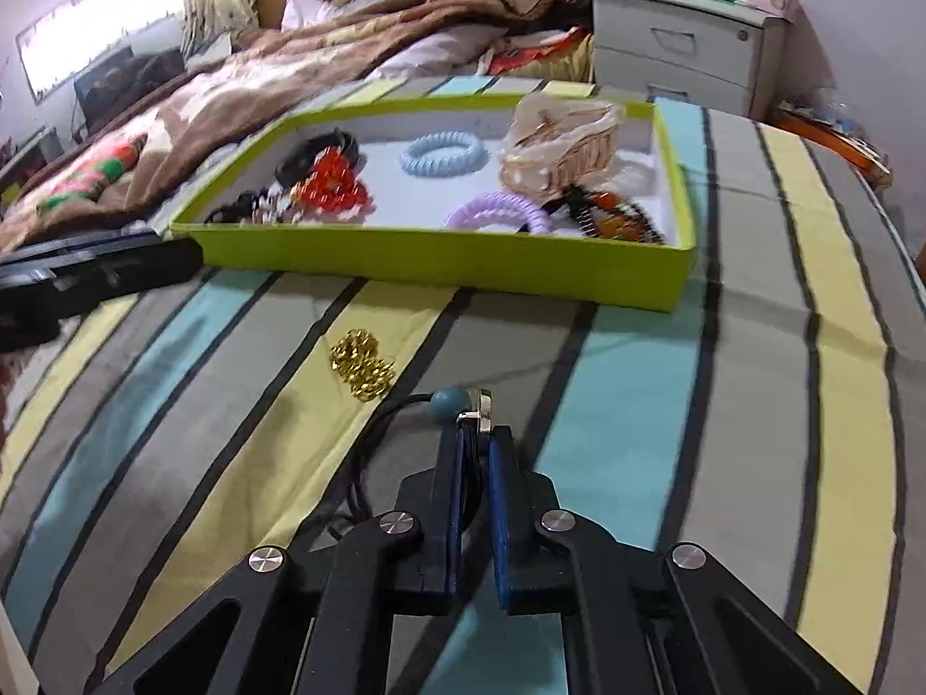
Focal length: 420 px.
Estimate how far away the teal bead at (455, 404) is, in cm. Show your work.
Actual size ≈ 1.3 cm
Edge pixels: (430, 409), (470, 402)
Apparent size = √((470 − 430)² + (409 − 402)²) = 41 px
Distance from the camera = focal length × actual size ÷ apparent size = 420 × 1.3 ÷ 41 = 13.3 cm
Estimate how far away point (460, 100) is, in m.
0.26
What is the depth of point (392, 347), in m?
0.17
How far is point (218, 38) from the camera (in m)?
1.69
